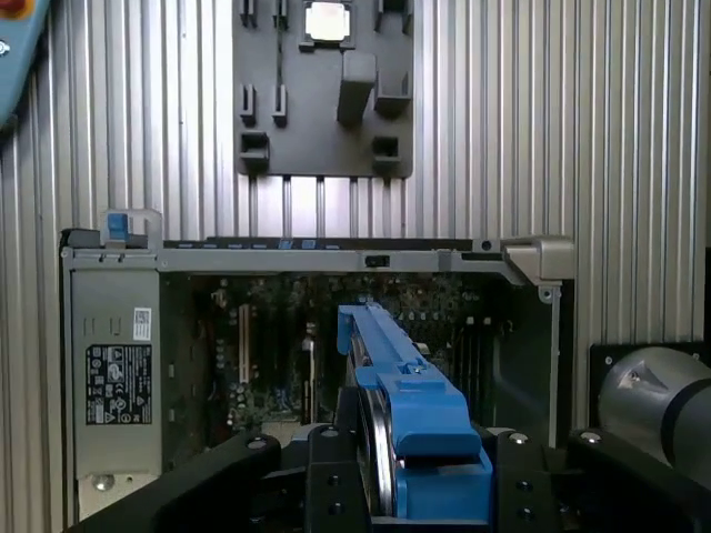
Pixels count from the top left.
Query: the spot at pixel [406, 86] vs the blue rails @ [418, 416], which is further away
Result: the spot at pixel [406, 86]
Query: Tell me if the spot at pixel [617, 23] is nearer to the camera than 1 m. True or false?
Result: true
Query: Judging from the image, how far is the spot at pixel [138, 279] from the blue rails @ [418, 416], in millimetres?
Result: about 297 mm
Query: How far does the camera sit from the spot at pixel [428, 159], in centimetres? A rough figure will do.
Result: about 53 cm
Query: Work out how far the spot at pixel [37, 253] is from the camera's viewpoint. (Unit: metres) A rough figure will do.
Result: about 0.50 m
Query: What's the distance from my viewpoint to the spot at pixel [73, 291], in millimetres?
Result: about 339 mm
